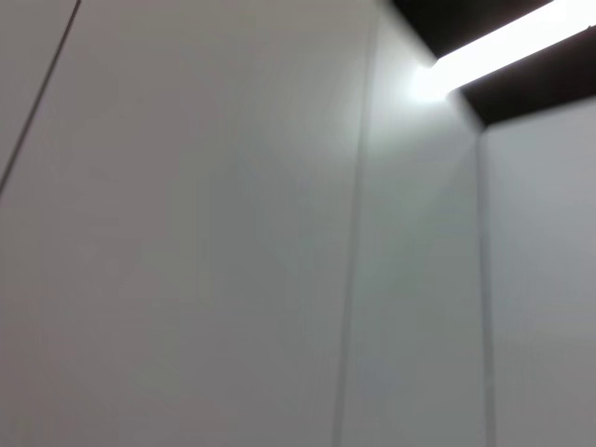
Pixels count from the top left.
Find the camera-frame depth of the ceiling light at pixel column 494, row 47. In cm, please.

234.8cm

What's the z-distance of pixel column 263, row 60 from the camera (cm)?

61.3cm

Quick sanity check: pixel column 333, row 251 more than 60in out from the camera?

no

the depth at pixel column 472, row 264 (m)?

0.989m

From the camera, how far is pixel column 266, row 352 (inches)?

21.0in

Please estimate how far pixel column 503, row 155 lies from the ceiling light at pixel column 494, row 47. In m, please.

1.426m

